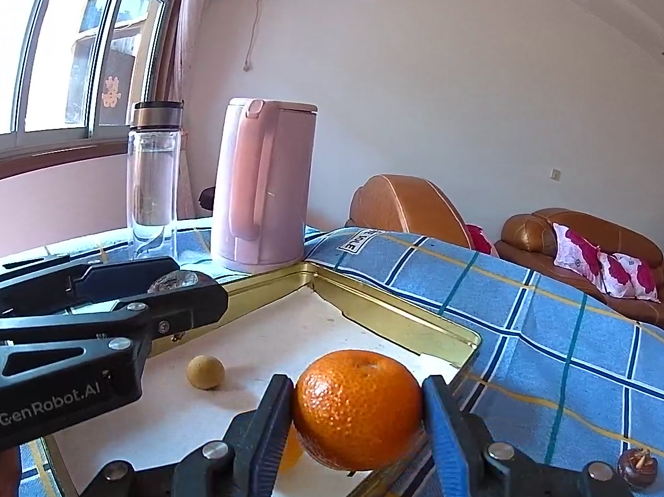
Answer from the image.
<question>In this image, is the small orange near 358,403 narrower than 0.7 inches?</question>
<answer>nope</answer>
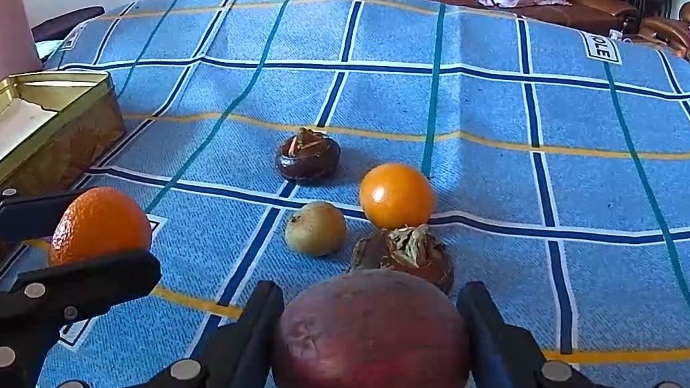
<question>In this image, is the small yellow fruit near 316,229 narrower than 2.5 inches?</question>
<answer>yep</answer>
